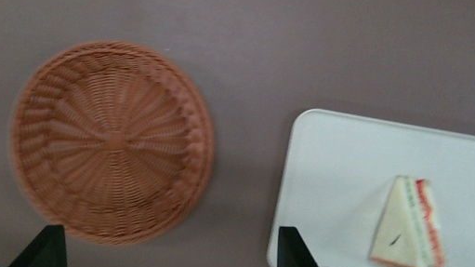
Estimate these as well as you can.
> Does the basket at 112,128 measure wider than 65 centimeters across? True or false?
false
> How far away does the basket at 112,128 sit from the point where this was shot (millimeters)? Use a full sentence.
The distance between the lens and the basket at 112,128 is 548 millimeters.
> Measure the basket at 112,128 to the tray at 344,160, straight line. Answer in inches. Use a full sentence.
The 3D distance between the basket at 112,128 and the tray at 344,160 comes to 14.1 inches.
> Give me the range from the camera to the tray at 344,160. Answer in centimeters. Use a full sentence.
Looking through the camera, the tray at 344,160 is about 55.5 centimeters away.
